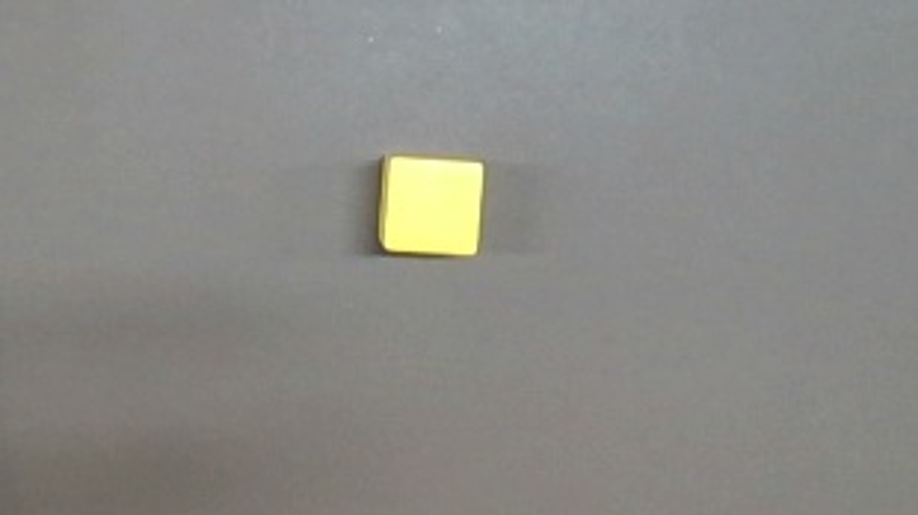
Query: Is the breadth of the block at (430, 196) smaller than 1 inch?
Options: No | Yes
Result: No
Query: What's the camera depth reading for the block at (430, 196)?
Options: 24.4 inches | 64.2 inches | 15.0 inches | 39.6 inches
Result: 24.4 inches
